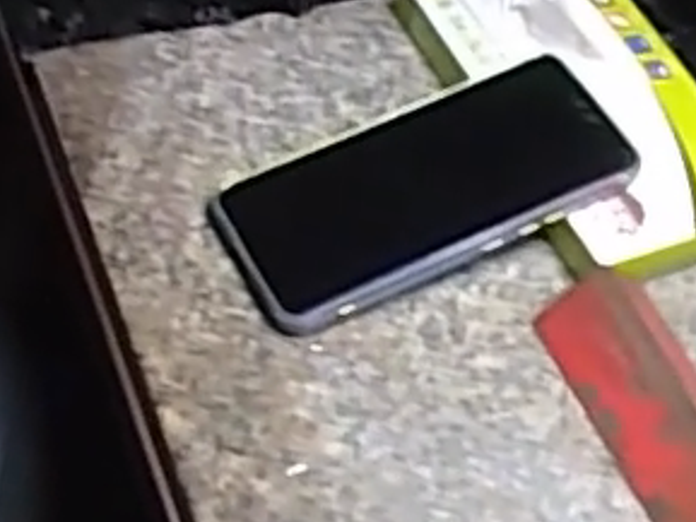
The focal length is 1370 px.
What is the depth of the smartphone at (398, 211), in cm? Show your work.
Opposite edges: (242, 277), (611, 119)
True span parallel to the image plane ≈ 16.0 cm
Apparent span = √((611 - 242)² + (277 - 119)²) = 401 px
Distance from the camera = focal length × true span / apparent span = 1370 × 16.0 / 401 = 54.7 cm
